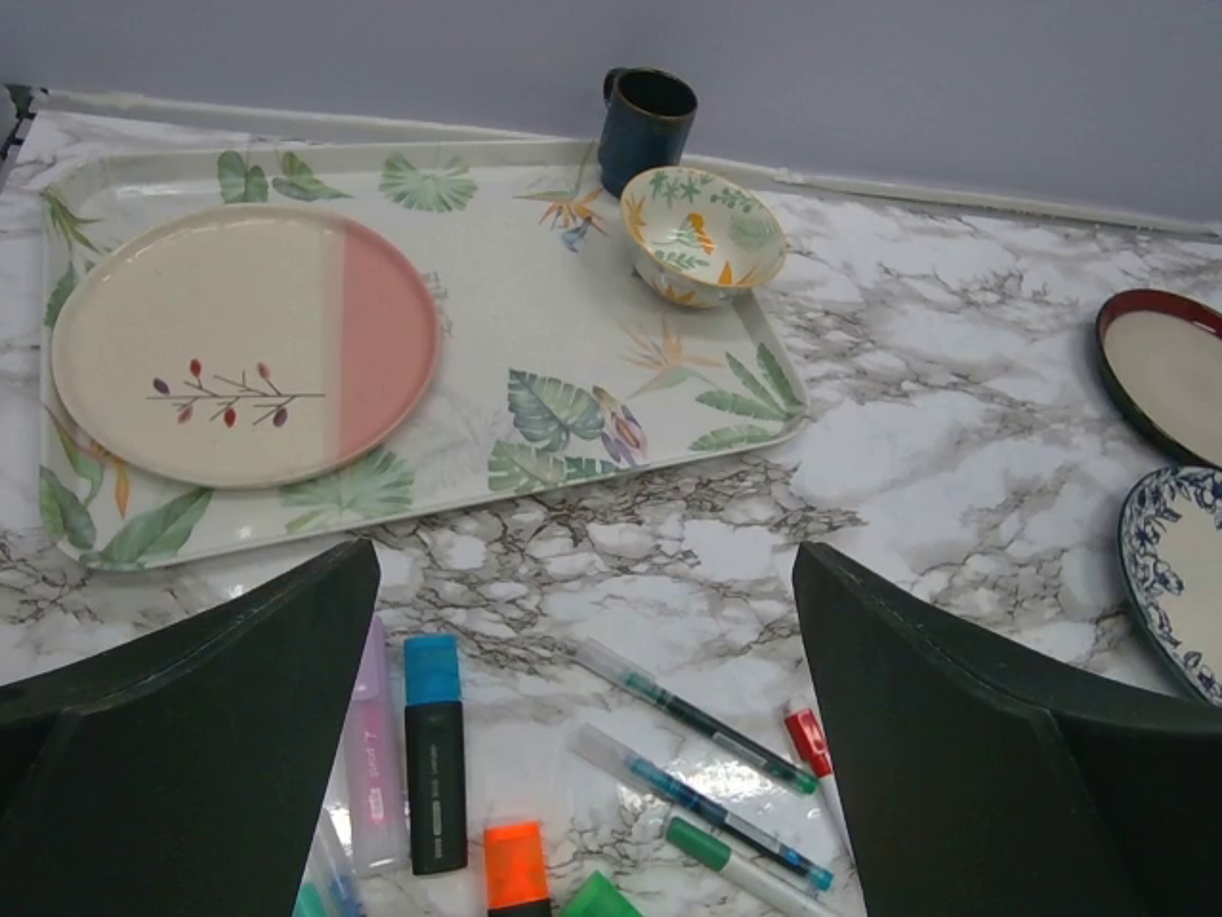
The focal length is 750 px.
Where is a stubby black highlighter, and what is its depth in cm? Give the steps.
Position in the image: (430, 658)
Opposite edges: (430, 635), (439, 871)
Size in pixels = √((439 - 430)² + (871 - 635)²) = 236 px
Physical size ≈ 10.5 cm
Distance = focal length × physical size / size in pixels = 750 × 10.5 / 236 = 33.4 cm
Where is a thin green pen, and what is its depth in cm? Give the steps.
Position in the image: (592, 654)
Opposite edges: (575, 644), (814, 791)
Size in pixels = √((814 - 575)² + (791 - 644)²) = 281 px
Physical size ≈ 14.5 cm
Distance = focal length × physical size / size in pixels = 750 × 14.5 / 281 = 38.7 cm
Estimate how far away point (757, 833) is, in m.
0.364
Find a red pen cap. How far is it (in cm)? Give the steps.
Position in the image: (804, 726)
Opposite edges: (792, 701), (825, 776)
Size in pixels = √((825 - 792)² + (776 - 701)²) = 82 px
Physical size ≈ 4.1 cm
Distance = focal length × physical size / size in pixels = 750 × 4.1 / 82 = 37.5 cm
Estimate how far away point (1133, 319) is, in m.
0.654
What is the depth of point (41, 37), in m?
0.524
